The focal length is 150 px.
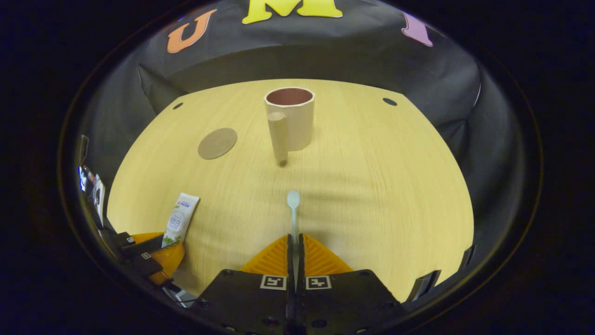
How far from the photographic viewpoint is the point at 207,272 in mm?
154

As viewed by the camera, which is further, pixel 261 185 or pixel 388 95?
pixel 388 95

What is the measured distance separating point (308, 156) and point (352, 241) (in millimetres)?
170

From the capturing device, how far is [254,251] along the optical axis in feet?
0.580

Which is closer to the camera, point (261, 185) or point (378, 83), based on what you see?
point (261, 185)

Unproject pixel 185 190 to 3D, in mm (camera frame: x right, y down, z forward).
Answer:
(-201, 17, 225)

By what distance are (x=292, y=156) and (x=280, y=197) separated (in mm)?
88

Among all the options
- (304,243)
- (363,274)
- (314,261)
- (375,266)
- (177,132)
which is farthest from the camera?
(177,132)

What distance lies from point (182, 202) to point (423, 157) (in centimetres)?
50.2

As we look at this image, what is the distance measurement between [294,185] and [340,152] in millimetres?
108

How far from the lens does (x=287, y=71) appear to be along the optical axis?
434 mm

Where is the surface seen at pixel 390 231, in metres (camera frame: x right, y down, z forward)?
(0.139, 0.082, 0.183)

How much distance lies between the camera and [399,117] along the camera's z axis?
1.112 ft

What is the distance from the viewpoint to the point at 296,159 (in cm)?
25.5

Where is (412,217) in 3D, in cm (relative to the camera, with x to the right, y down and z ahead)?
(19.0, 6.6, 19.0)

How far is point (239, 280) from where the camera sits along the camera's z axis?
0.065m

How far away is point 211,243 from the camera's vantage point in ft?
0.587

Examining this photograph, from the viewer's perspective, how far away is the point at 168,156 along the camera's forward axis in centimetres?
27.3

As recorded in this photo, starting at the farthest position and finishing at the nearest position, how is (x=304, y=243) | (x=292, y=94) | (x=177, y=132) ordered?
(x=177, y=132) → (x=292, y=94) → (x=304, y=243)

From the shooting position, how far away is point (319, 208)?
208 millimetres

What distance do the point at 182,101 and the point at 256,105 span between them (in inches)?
18.24

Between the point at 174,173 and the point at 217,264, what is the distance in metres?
0.226
